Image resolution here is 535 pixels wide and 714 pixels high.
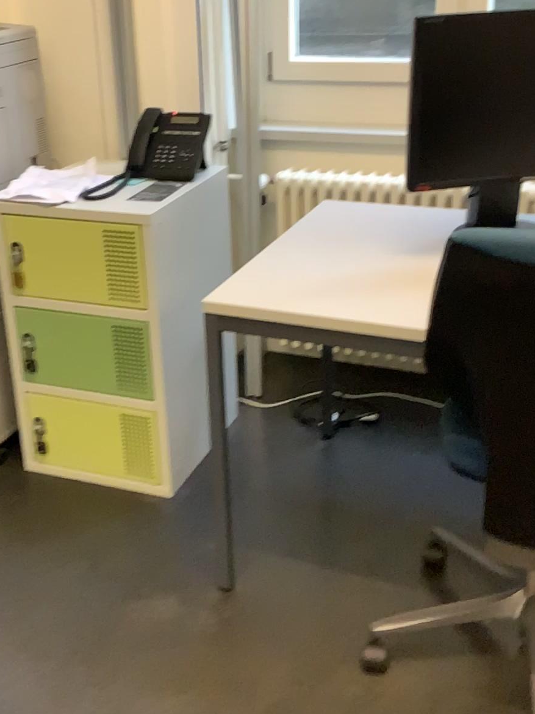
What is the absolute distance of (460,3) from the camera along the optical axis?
2.95m

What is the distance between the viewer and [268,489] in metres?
2.70

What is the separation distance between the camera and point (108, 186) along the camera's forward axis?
2587mm

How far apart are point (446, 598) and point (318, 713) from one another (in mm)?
444

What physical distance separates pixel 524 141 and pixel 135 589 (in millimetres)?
1354

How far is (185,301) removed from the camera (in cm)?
265

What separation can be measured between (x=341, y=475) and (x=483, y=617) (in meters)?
0.75

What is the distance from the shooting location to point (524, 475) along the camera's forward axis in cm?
176

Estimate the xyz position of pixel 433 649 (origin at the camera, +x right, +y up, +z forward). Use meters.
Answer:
(0.35, -0.61, 2.10)

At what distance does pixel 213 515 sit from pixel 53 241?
2.74 feet

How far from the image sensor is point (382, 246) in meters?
2.26

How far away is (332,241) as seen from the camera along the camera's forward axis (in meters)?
2.30

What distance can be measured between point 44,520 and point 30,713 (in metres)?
0.69

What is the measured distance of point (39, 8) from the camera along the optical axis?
9.30 ft

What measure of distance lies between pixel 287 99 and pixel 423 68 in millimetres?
1232

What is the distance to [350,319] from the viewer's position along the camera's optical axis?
1.89m

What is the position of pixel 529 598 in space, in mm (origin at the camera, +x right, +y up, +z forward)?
(512, -473, 1979)

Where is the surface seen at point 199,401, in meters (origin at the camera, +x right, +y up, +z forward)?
(-0.19, -0.13, 2.80)
